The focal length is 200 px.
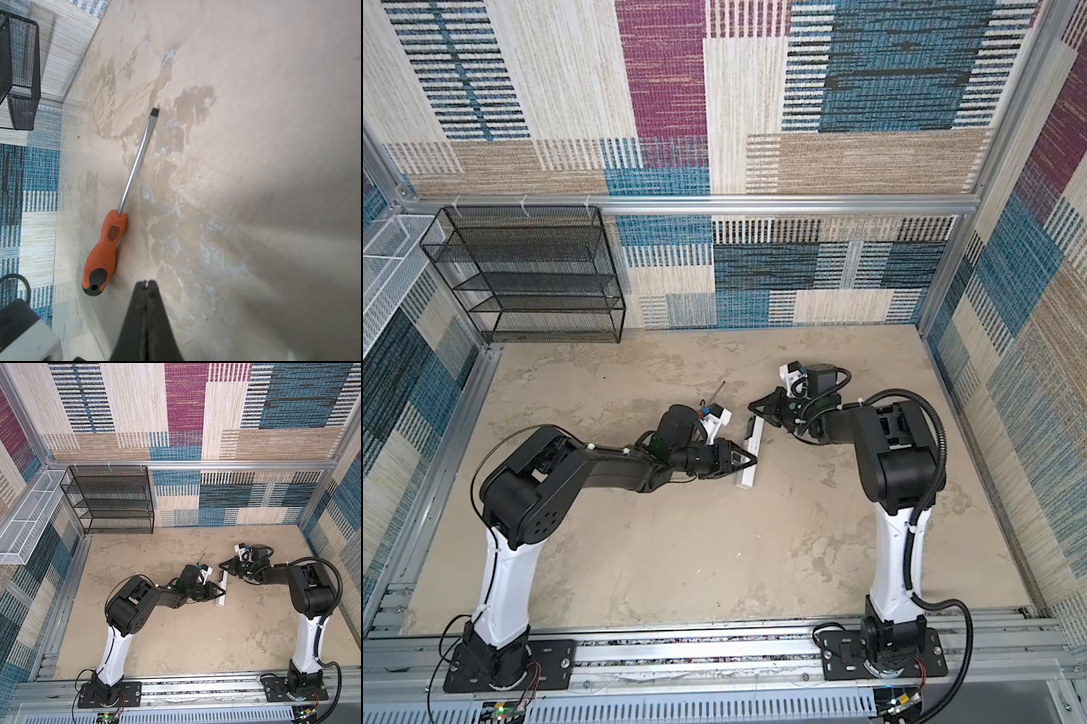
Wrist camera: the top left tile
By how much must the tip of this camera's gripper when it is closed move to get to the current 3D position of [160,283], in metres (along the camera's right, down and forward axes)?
(0.001, 0.024, 0.060)

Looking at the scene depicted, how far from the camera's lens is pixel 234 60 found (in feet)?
0.365

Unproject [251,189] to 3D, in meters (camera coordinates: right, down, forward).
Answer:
(0.032, 0.004, 0.101)

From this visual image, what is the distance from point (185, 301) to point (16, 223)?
728mm

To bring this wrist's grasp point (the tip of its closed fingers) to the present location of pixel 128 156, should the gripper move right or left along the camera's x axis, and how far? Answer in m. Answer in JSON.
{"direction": "left", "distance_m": 0.037}

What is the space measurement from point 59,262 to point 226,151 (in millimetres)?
599

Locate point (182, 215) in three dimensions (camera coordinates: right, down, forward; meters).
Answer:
(0.000, 0.022, 0.137)

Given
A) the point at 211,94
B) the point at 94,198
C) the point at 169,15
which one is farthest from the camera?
the point at 94,198

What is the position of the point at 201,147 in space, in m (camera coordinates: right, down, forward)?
(0.012, -0.019, 0.127)

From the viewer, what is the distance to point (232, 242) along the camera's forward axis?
10.8 centimetres

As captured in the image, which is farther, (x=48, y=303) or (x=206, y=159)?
(x=48, y=303)

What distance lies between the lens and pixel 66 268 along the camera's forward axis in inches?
17.14

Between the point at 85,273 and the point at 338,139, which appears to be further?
the point at 85,273

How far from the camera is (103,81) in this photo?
0.277 m

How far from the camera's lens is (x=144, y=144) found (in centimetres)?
17.2

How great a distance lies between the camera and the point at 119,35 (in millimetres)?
235

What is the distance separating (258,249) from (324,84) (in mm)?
65

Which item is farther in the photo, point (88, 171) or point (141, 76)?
point (88, 171)

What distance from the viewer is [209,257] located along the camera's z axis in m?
0.118

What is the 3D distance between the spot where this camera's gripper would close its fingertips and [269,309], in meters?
0.054

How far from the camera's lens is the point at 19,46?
0.393 m

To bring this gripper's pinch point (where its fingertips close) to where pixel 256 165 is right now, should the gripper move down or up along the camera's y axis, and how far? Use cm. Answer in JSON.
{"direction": "up", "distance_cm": 5.6}

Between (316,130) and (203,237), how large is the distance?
7.1 centimetres

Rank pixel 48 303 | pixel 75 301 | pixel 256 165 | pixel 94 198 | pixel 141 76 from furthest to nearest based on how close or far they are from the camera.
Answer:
pixel 48 303 → pixel 75 301 → pixel 94 198 → pixel 141 76 → pixel 256 165

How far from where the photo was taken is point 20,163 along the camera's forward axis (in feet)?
1.984

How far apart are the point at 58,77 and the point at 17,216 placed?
446mm
